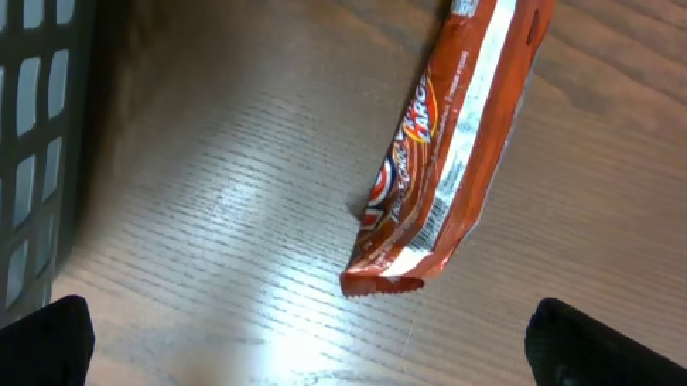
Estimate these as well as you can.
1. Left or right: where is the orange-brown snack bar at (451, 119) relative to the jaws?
For the orange-brown snack bar at (451, 119), it's right.
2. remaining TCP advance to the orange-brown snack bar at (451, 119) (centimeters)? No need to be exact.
Around 11 centimeters to go.
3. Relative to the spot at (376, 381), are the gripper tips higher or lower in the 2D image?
In the 2D image, the gripper tips appear higher than the spot at (376, 381).
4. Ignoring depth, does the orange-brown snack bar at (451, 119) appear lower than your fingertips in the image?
No.
